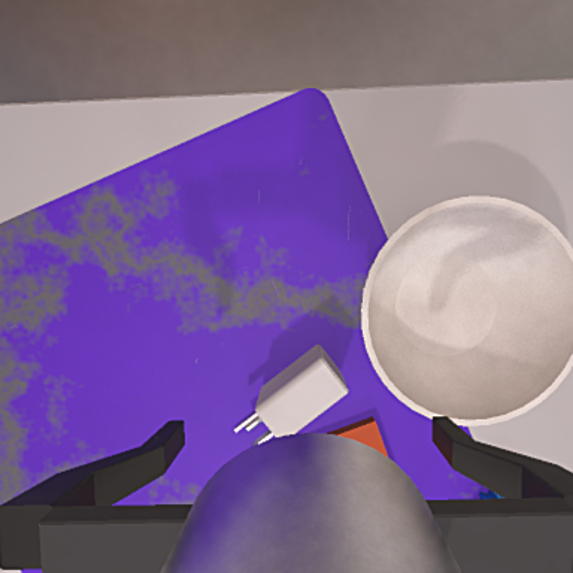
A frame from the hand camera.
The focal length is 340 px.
Input: After going 4 inches forward, am I still short of the bowl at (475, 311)?
Output: No
Input: After going 2 inches forward, am I still short of the charger?
Output: No
Input: After going 0.9 inches forward, am I still short of the spot at (500, 384)?
Output: Yes
Input: After going 1.1 inches forward, am I still short of the spot at (334, 290)?
Output: Yes
Input: After going 1 inch forward, am I still short of the spot at (33, 264)?
Output: Yes
Input: Are the gripper and the bowl aligned to within 2 inches?
Output: No
